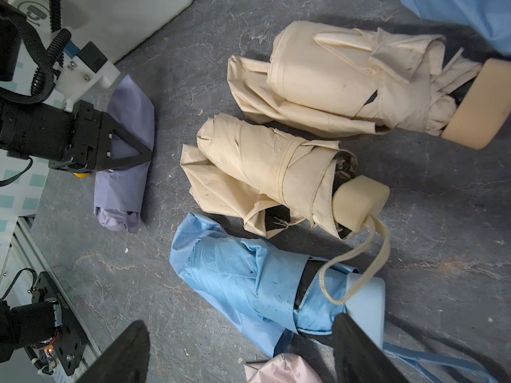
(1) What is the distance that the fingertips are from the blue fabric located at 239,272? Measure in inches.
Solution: 4.5 inches.
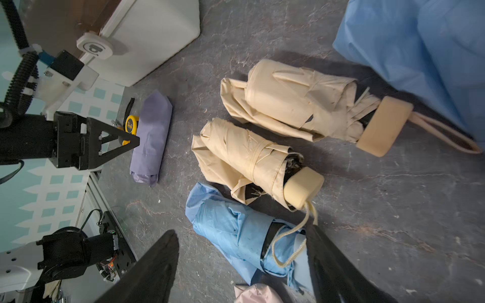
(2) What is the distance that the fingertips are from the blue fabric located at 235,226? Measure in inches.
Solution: 5.1 inches.
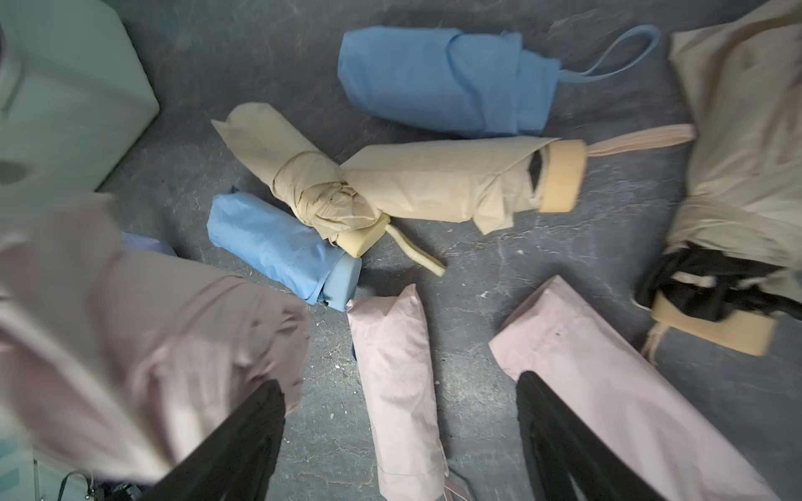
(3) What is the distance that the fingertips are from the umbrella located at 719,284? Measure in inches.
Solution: 8.3 inches.
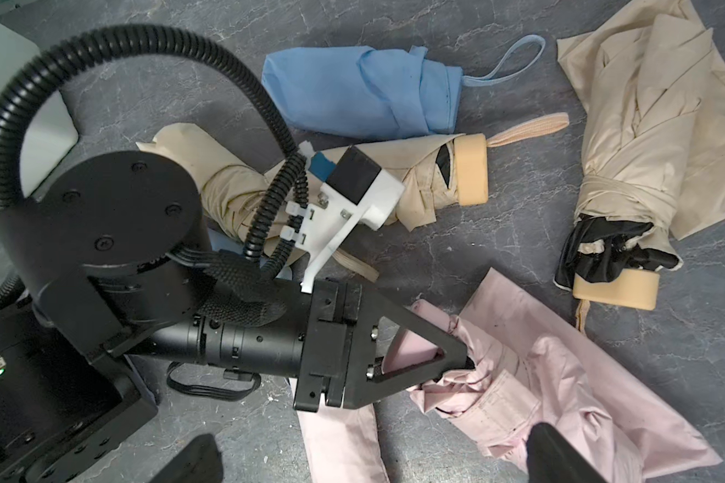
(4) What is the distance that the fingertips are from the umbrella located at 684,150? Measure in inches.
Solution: 10.9 inches.
